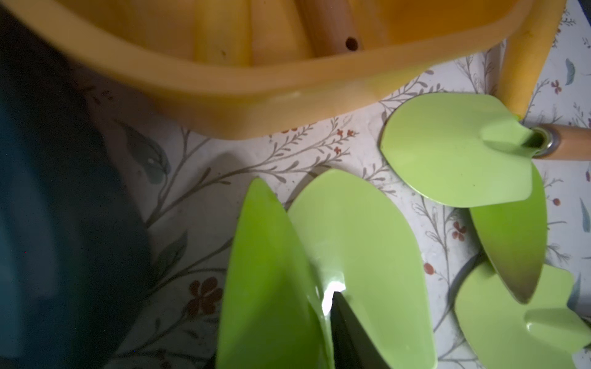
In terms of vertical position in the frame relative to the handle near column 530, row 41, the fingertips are further down.
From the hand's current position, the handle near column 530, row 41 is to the right.
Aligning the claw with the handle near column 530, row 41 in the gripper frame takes 14.7 centimeters right and 10.4 centimeters up.
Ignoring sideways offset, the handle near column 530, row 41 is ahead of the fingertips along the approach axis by 9.1 centimeters.
